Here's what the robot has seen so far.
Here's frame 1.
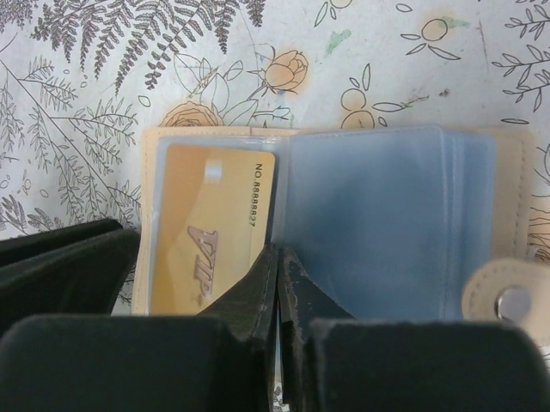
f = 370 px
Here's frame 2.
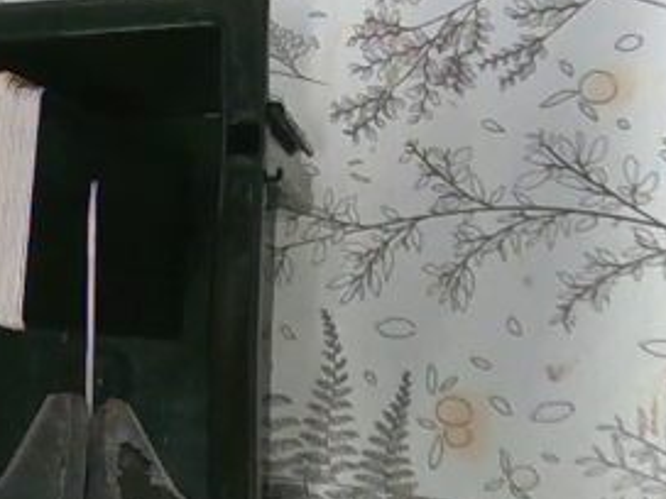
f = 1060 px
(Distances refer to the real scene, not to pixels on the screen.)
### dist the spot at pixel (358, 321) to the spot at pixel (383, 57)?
They're about 0.075 m apart.

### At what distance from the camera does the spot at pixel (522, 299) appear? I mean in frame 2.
Maybe 0.298 m.

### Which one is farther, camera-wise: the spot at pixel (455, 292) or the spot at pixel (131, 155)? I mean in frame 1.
The spot at pixel (131, 155) is farther.

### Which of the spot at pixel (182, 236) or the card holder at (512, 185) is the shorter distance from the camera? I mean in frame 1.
The card holder at (512, 185) is closer to the camera.

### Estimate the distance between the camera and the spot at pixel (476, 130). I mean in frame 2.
0.305 m.

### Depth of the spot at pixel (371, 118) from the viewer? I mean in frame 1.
About 0.140 m from the camera.

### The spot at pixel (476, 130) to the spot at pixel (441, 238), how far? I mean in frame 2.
Somewhere around 0.031 m.

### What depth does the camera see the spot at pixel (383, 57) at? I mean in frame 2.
0.310 m or so.

